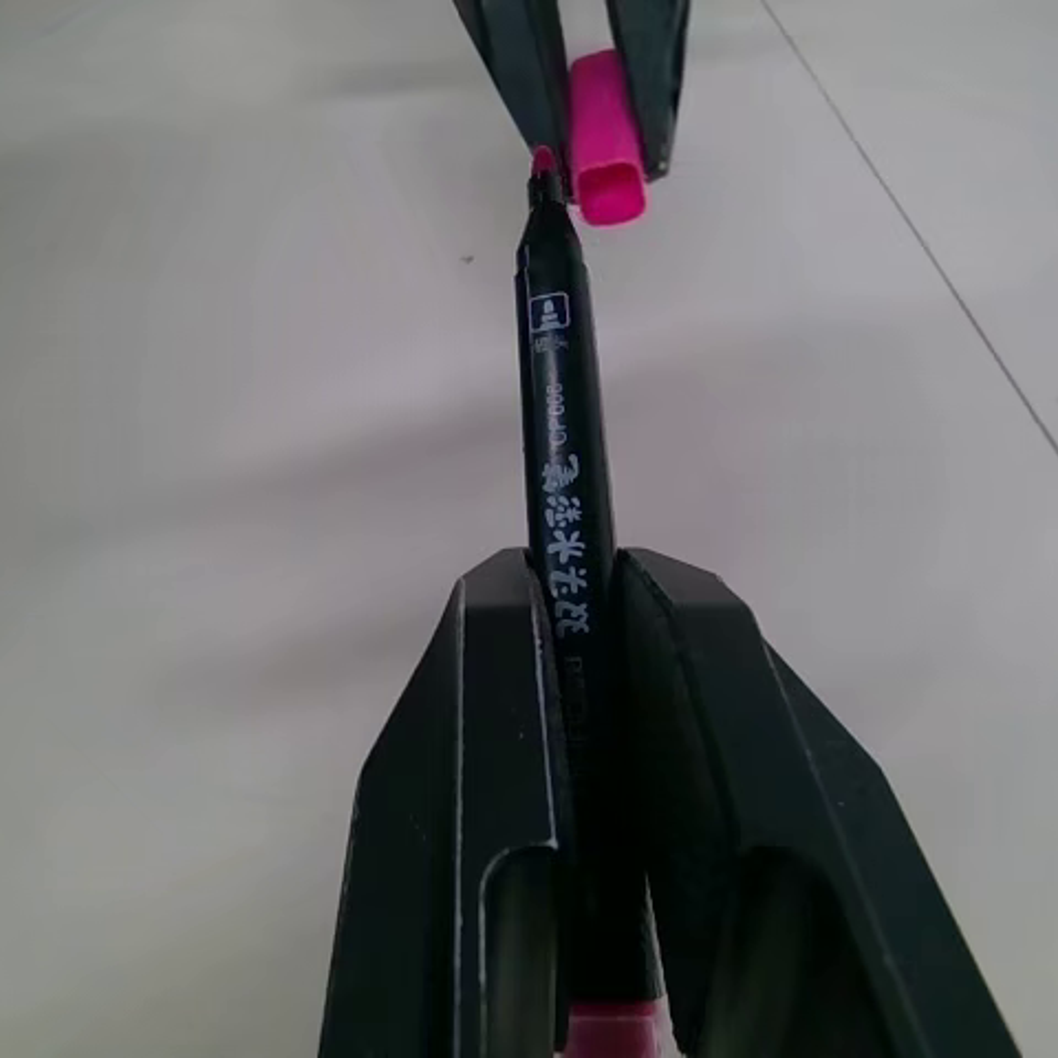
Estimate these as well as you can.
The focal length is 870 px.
camera-to-pink cap @ <607, 170> distance ... 5.8 inches.
the pink cap @ <607, 170> real width ... 0.4 inches.
